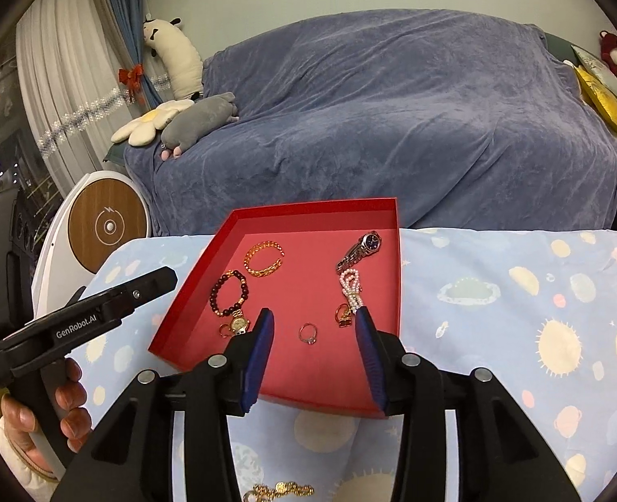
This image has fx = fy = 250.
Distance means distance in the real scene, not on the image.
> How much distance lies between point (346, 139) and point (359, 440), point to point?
72 centimetres
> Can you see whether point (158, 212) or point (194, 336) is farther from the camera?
point (158, 212)
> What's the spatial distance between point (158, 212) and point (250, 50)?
105 centimetres
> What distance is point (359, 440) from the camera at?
16 centimetres
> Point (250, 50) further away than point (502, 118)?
yes
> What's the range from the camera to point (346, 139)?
69 centimetres
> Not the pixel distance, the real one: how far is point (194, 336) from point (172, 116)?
115 centimetres
